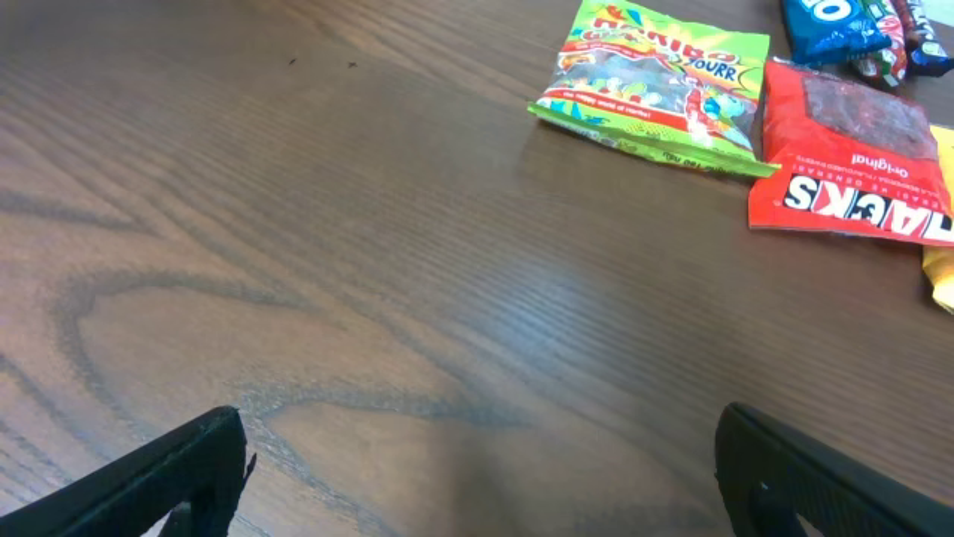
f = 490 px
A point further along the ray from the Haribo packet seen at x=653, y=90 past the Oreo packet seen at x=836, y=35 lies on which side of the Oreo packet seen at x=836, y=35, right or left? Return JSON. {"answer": "right"}
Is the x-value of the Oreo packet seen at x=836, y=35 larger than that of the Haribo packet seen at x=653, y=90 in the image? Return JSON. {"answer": "yes"}
